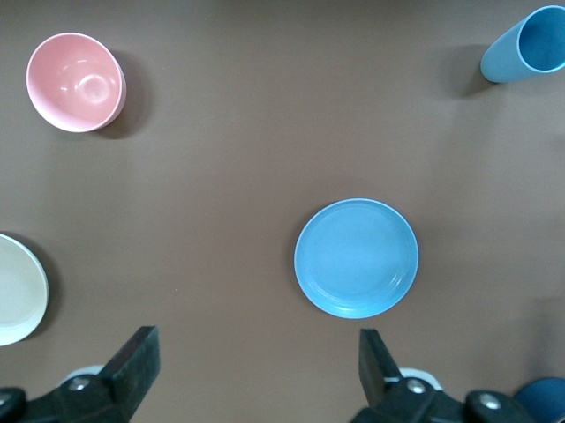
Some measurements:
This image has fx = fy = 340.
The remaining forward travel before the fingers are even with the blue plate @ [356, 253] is 40 cm.
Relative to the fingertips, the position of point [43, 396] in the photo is lower.
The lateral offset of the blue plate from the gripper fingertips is 13 cm to the right.
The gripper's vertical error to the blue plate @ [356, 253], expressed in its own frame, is 5 cm down.
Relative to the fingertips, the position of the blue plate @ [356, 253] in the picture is higher.
